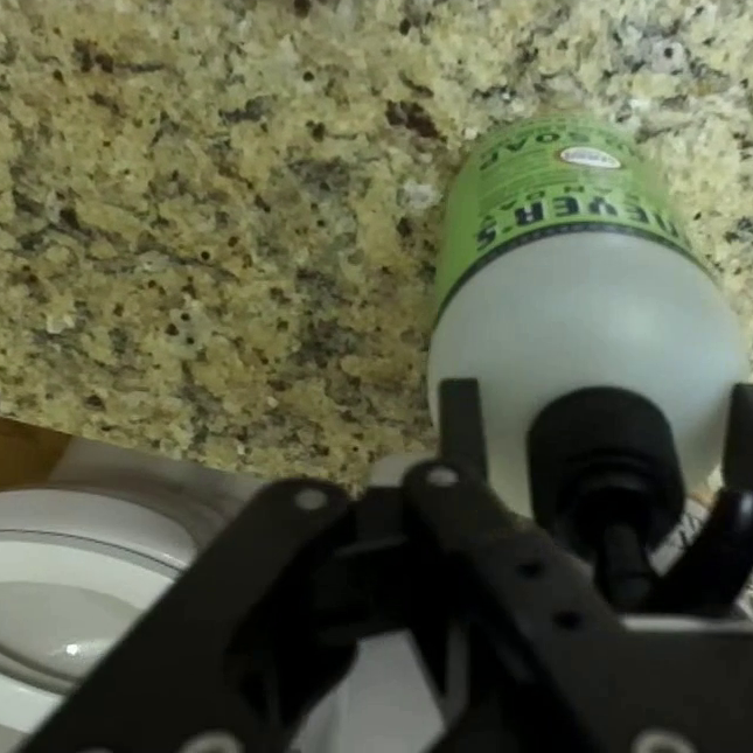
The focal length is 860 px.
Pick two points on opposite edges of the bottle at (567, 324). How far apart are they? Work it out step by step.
Actual size ≈ 6.5 cm
Endpoints: (436, 308), (747, 348)
Size in the image = sqrt((747 - 436)^2 + (348 - 308)^2) = 314 px
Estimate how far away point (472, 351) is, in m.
0.171
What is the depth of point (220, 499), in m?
1.200
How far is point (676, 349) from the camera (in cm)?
16.1
